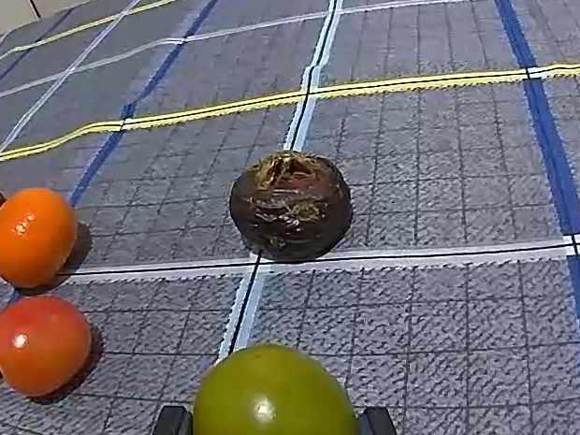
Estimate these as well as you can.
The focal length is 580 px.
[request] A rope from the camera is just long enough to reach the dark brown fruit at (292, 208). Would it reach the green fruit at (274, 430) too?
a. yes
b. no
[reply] a
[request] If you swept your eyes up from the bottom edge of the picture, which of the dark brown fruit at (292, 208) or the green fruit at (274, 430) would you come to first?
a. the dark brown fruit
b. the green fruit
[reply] b
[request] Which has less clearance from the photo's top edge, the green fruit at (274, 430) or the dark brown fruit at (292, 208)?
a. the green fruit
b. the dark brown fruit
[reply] b
